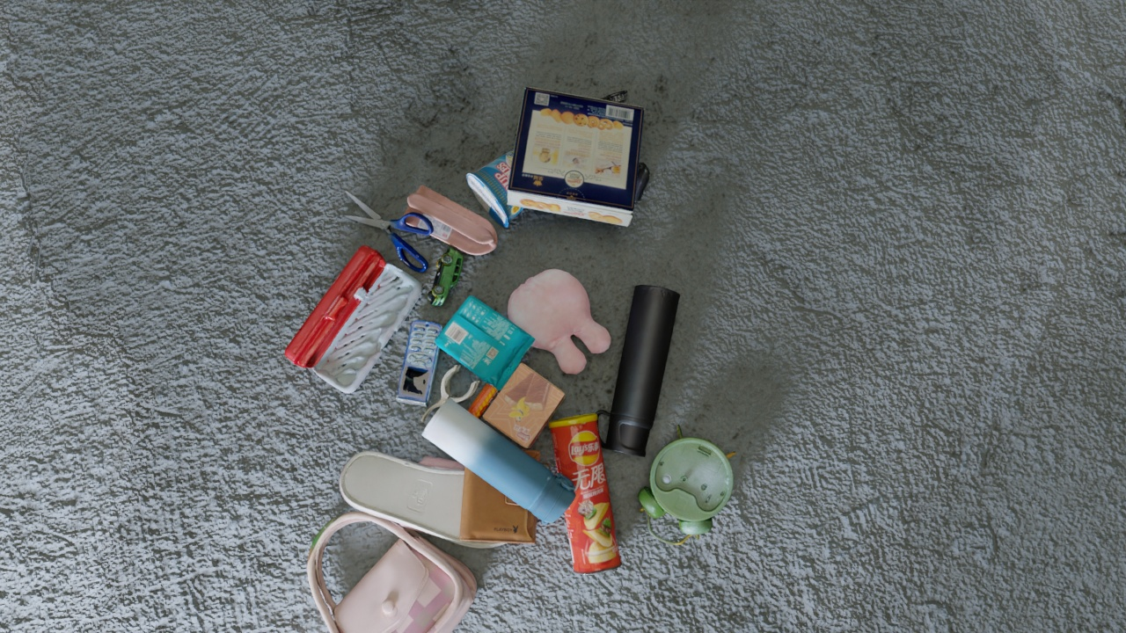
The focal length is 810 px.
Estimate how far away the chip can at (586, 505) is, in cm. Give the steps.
Edges: (572, 416), (596, 571)
Real size across the view ≈ 22.3 cm
Apparent size = √((596 − 572)² + (571 − 416)²) = 157 px
Distance = focal length × real size ÷ apparent size = 810 × 22.3 ÷ 157 = 115.1 cm
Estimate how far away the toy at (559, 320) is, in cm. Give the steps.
Edges: (516, 287), (584, 368)
Real size across the view ≈ 15.6 cm
Apparent size = √((584 − 516)² + (368 − 287)²) = 106 px
Distance = focal length × real size ÷ apparent size = 810 × 15.6 ÷ 106 = 119.2 cm
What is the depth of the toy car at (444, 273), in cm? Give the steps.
Edges: (454, 248), (437, 307)
Real size across the view ≈ 9.1 cm
Apparent size = √((454 − 437)² + (307 − 248)²) = 61 px
Distance = focal length × real size ÷ apparent size = 810 × 9.1 ÷ 61 = 120.8 cm
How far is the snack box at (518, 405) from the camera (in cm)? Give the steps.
Edges: (544, 377), (503, 434)
Real size across the view ≈ 9.9 cm
Apparent size = √((544 − 503)² + (434 − 377)²) = 70 px
Distance = focal length × real size ÷ apparent size = 810 × 9.9 ÷ 70 = 114.6 cm
